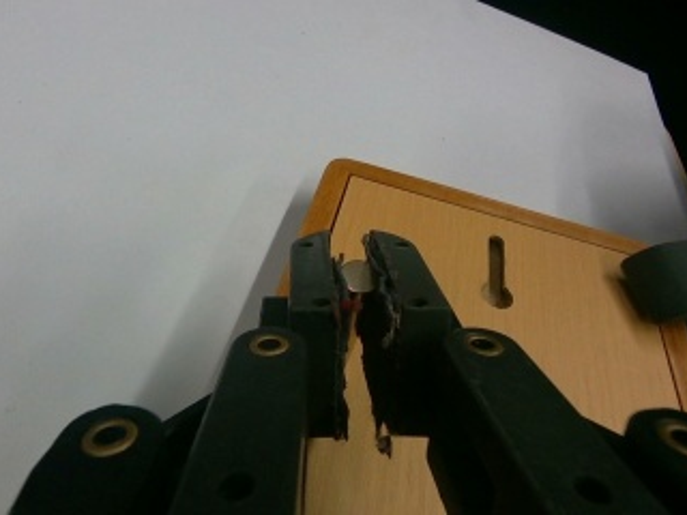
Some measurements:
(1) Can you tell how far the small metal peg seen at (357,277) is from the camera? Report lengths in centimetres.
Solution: 8.8cm.
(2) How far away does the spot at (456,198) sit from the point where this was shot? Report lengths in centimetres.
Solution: 16.8cm.
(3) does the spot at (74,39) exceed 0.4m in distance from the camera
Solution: Nope.
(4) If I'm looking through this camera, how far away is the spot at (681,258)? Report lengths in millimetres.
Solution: 143mm.
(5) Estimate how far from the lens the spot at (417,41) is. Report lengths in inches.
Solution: 11.6in.
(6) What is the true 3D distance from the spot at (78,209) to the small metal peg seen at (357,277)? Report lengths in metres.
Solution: 0.108m.
